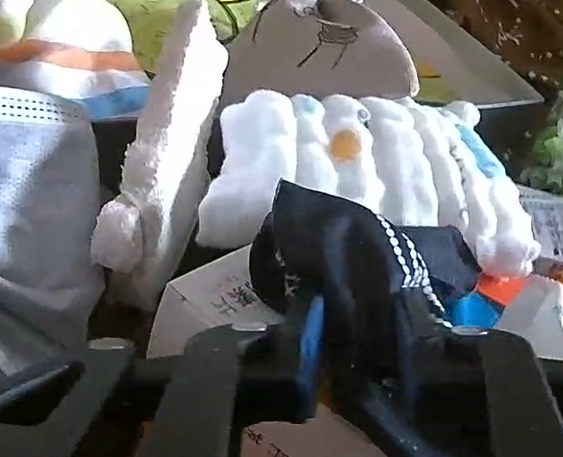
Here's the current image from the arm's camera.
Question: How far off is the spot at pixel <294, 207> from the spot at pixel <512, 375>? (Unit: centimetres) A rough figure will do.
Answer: 9

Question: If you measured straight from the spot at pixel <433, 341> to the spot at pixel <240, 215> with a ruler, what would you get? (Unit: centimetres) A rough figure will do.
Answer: 11

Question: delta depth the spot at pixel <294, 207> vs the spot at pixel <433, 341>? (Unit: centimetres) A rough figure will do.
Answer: 6

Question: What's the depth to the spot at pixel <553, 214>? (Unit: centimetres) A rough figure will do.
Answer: 31

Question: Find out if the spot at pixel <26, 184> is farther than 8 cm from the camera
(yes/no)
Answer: Yes

